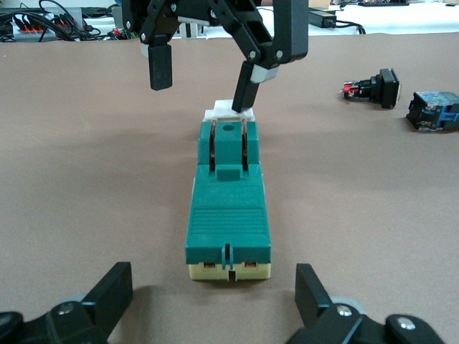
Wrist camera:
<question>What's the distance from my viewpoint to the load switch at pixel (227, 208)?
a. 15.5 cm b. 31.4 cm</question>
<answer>a</answer>
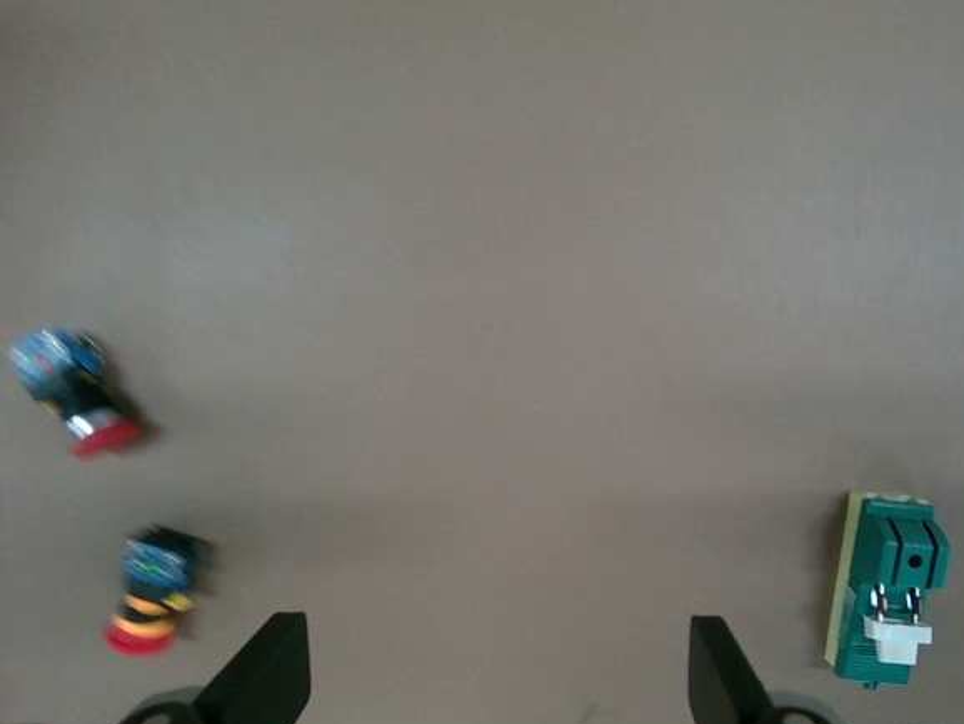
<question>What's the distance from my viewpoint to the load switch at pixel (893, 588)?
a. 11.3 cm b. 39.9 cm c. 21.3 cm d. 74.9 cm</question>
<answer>b</answer>
